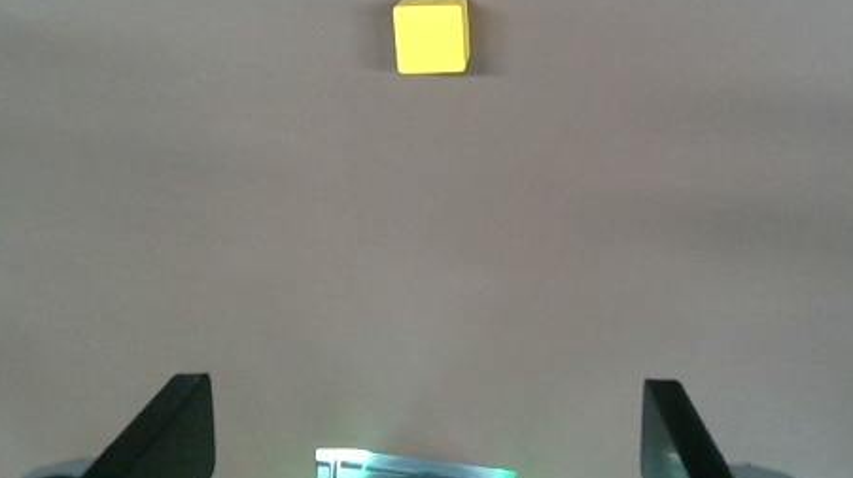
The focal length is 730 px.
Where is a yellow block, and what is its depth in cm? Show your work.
Position in the image: (430, 23)
Opposite edges: (394, 34), (468, 34)
Apparent span = 468 - 394 = 74 px
Physical span ≈ 5.3 cm
Distance from the camera = focal length * physical span / apparent span = 730 * 5.3 / 74 = 52.3 cm
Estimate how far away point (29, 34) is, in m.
0.596
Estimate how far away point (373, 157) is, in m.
0.611
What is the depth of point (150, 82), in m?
0.602
